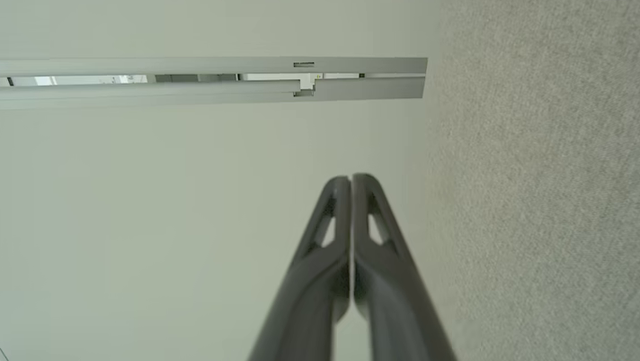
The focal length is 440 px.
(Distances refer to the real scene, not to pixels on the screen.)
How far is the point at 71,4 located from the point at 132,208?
38.3 centimetres

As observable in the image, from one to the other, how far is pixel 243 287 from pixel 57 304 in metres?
0.406

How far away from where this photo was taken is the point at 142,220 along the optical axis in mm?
887

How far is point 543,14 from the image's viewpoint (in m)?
0.213

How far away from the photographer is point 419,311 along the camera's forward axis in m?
0.070

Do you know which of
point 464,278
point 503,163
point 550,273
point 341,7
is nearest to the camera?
point 550,273

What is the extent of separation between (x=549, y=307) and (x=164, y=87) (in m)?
0.676

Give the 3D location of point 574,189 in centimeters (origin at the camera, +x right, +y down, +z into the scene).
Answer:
(11.6, 0.4, 19.6)

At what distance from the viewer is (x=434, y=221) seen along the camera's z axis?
0.395 metres

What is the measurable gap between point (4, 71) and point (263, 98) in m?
0.404

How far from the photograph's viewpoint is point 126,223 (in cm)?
88.9

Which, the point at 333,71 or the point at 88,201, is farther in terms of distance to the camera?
the point at 88,201

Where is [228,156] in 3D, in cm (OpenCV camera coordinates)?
(-16.5, -4.6, 82.3)

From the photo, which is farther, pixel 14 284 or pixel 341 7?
pixel 14 284

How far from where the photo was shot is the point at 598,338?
0.621 ft

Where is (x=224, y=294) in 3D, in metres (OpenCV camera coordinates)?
(-0.212, 0.256, 1.024)

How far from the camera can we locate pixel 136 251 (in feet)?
3.055

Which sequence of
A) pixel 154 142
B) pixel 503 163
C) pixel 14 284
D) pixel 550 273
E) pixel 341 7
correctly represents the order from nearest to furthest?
pixel 550 273 → pixel 503 163 → pixel 341 7 → pixel 154 142 → pixel 14 284

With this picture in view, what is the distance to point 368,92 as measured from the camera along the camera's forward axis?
77.5 centimetres

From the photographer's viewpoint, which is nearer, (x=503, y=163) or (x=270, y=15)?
(x=503, y=163)

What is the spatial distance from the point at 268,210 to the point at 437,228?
1.813 ft

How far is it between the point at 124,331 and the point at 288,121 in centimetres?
66.5

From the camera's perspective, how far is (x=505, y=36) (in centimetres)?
25.1
